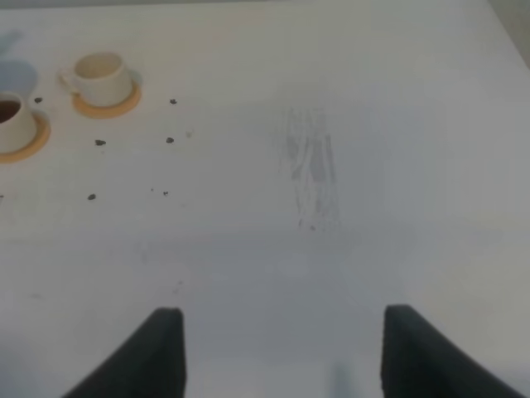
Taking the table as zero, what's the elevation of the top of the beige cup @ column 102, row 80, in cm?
Approximately 4.7 cm.

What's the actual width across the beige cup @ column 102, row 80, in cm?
Approximately 6.2 cm.

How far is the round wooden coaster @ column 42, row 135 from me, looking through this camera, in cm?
Approximately 52.1 cm.

